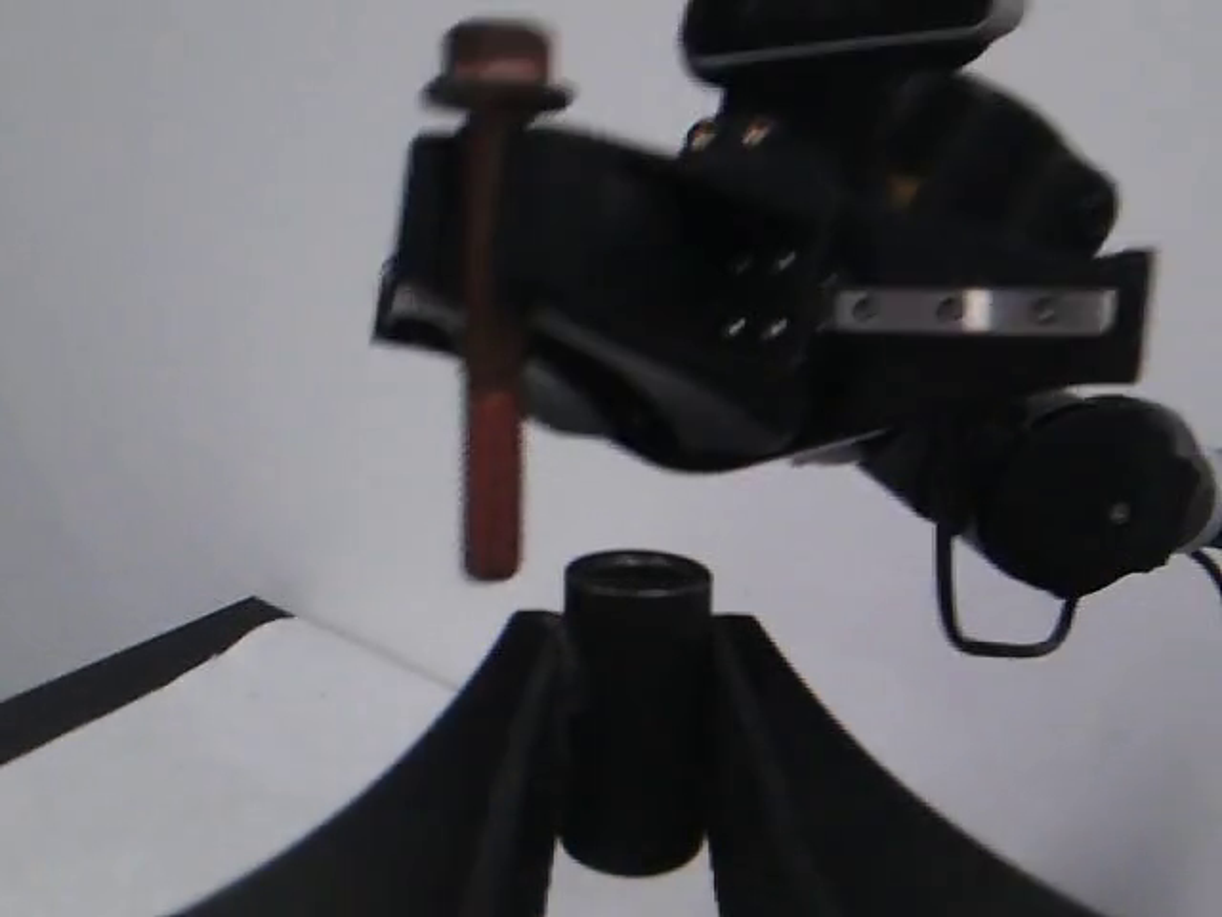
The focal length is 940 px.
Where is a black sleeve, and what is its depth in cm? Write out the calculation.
Position in the image: (634, 719)
Edges: (638, 876), (641, 551)
Size in pixels = sqrt((641 - 638)^2 + (876 - 551)^2) = 325 px
Real size ≈ 3.5 cm
Depth = focal length * real size / size in pixels = 940 * 3.5 / 325 = 10.1 cm
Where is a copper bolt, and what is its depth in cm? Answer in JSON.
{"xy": [493, 325], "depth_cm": 12.6}
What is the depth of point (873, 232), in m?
0.17
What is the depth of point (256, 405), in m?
0.82
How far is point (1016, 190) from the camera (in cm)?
21.1
